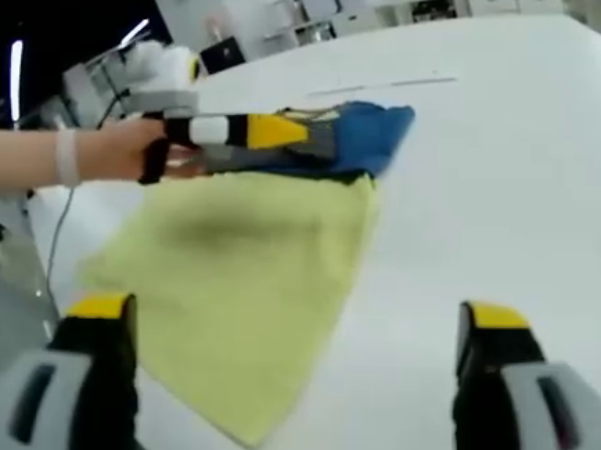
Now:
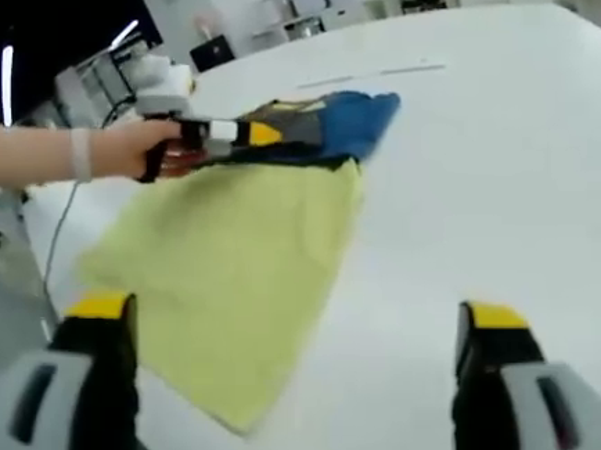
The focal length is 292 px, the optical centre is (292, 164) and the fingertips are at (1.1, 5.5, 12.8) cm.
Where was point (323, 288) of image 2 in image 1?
[336, 303]
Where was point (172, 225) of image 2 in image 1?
[179, 232]
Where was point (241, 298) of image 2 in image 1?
[250, 310]
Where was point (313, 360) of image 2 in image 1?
[325, 373]
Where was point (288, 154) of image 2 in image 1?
[301, 166]
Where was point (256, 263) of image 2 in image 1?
[267, 276]
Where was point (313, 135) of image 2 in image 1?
[326, 147]
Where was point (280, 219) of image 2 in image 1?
[293, 232]
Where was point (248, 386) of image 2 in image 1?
[257, 398]
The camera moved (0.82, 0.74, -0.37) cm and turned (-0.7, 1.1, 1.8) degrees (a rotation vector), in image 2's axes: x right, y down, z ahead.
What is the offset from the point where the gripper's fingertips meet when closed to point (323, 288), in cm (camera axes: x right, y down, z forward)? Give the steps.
Match in image 1: (336, 303)
Lens distortion: too large to triangulate
Depth ≈ 19.0 cm
Right of the camera ≈ 2.1 cm
Down from the camera ≈ 8.6 cm
From the fingertips = (right, down, depth) - fingertips = (2.1, 8.6, 19.0) - (1.1, 5.5, 12.8) = (1.0, 3.1, 6.2) cm
Between the fingers? no
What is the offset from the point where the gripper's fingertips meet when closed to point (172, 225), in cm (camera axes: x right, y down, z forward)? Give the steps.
Match in image 1: (179, 232)
Lens distortion: small
With the camera's turn undone = (179, 232) rotated by (0.7, -1.1, -1.8) degrees = (175, 232)
Disparity in y = 232 - 225 = 7 px, too small to triangulate
Depth ≈ 32.8 cm
Right of the camera ≈ -14.7 cm
Down from the camera ≈ 7.3 cm
From the fingertips = (right, down, depth) - fingertips = (-14.7, 7.3, 32.8) - (1.1, 5.5, 12.8) = (-15.8, 1.8, 20.0) cm
Between the fingers? no
